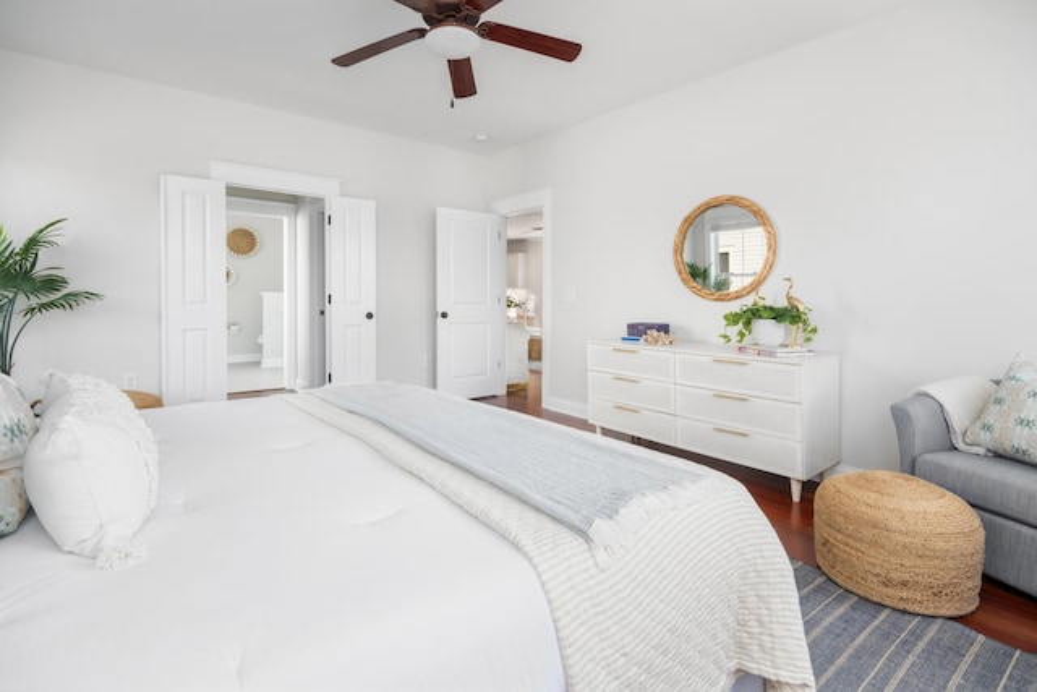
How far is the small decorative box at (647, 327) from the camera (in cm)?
395.7
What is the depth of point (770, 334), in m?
3.117
